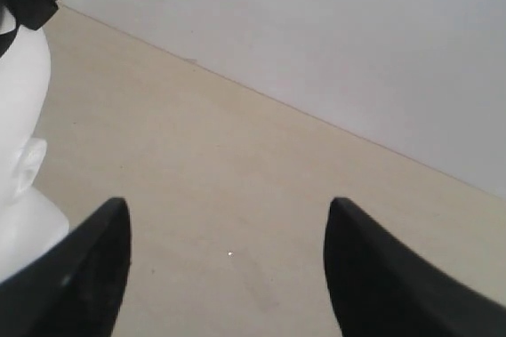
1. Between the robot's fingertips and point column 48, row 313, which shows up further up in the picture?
The robot's fingertips
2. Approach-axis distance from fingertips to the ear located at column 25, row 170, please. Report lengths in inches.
About 6.6 inches
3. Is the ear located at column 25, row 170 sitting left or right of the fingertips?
Left
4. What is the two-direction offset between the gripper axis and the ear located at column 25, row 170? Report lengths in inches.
5.4 inches left / 2.7 inches down
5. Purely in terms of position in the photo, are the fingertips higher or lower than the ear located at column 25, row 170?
Lower
